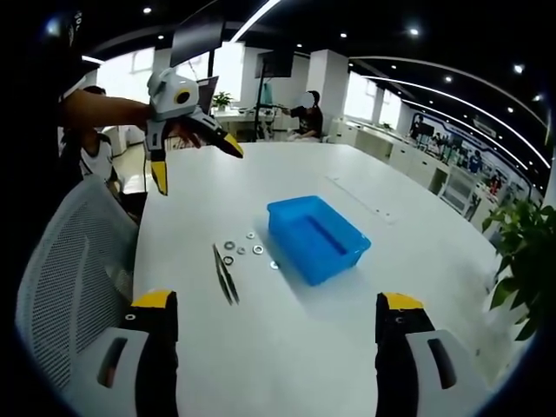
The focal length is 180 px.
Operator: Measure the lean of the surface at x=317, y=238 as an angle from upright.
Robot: 90 degrees
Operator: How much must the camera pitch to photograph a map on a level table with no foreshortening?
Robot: 56 degrees
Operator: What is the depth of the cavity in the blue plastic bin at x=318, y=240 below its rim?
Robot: 5.2 centimeters
